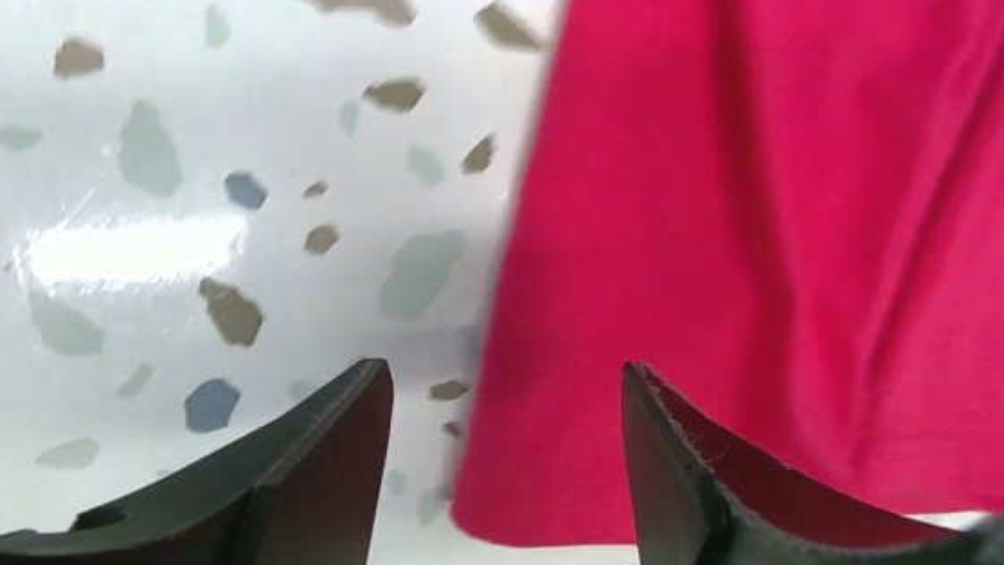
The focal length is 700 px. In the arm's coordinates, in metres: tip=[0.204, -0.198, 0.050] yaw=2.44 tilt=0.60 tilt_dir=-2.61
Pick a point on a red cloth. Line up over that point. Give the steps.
Red cloth: at (815, 182)
Spot straight below the gripper: (474, 309)
Error right in the image: about 0.094 m
Error up in the image: about 0.033 m
Image right, in the arm's axes = (cos(yaw), sin(yaw)) = (cos(2.44), sin(2.44)) = (-0.764, 0.645)
Image up, in the arm's axes = (-sin(yaw), cos(yaw)) = (-0.645, -0.764)
Move = error right * image right + error up * image up = 0.094 * (-0.764, 0.645) + 0.033 * (-0.645, -0.764) = (-0.093, 0.035) m
Goal = tip + move = (0.204, -0.198) + (-0.093, 0.035) = (0.111, -0.163) m
Length of the move = sqrt((-0.093)^2 + 0.035^2) = 0.099 m
Lined up before moving (within 0.02 m)? 0.099 >= 0.02, so no
